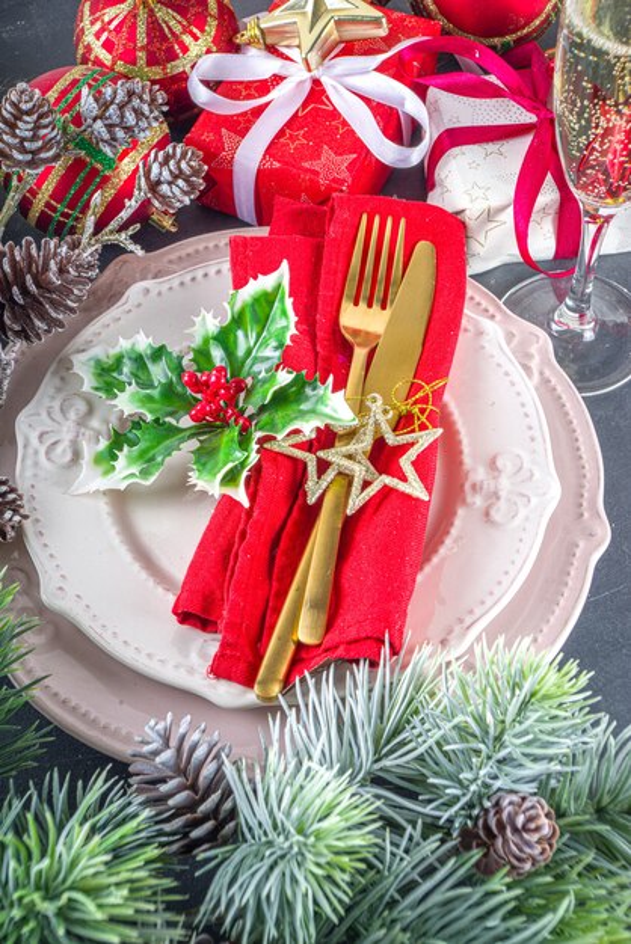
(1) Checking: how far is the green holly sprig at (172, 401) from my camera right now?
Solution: Depth: 77.6 cm.
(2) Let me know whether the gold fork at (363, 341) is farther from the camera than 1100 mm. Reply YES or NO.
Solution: NO.
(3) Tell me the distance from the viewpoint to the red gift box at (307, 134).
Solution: I'd say 89.9 cm.
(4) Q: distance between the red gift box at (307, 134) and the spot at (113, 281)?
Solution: It comes to 13.9 cm.
